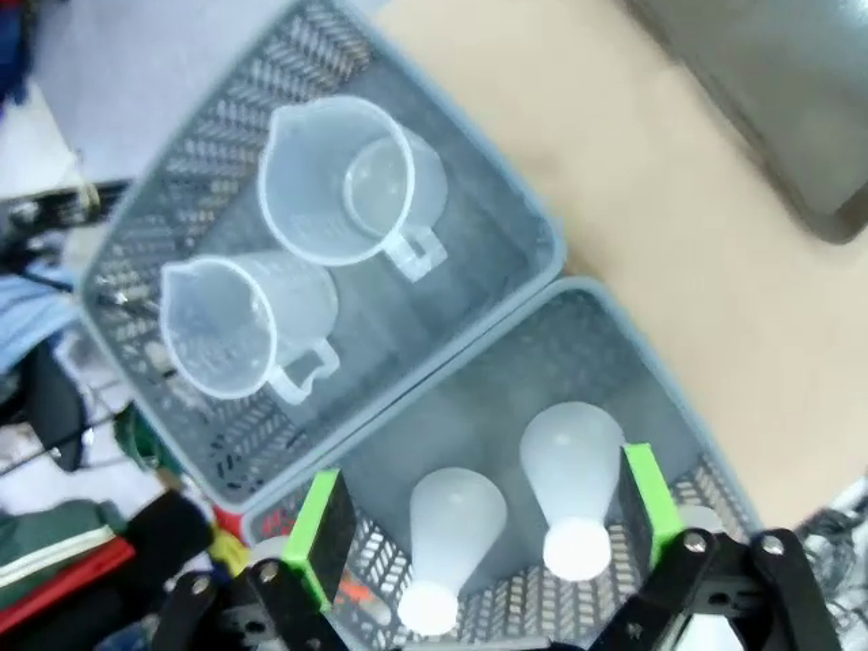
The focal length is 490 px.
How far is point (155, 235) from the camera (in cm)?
34.7
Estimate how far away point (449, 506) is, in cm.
36.6
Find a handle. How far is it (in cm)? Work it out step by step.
Pixel: (414, 265)
Edges: (396, 265), (434, 236)
Size in the image = sqrt((434 - 396)^2 + (265 - 236)^2) = 48 px
Physical size: about 2.9 cm
Distance from the camera = focal length * physical size / size in the image = 490 * 2.9 / 48 = 29.6 cm
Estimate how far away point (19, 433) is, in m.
1.40
